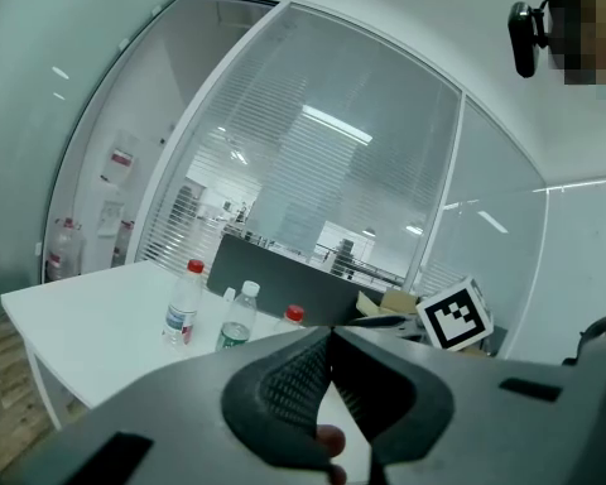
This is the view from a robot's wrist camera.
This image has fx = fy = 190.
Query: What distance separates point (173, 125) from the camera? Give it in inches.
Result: Point (173, 125) sits about 72.9 inches away.
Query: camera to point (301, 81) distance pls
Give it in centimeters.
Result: That's 74.5 centimeters.
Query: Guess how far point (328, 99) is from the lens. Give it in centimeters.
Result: 75.9 centimeters.
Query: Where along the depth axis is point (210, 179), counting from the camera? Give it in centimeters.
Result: The camera is 76.6 centimeters from point (210, 179).
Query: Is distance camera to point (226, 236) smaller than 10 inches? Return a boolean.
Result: false
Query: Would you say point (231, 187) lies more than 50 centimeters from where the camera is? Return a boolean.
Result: true
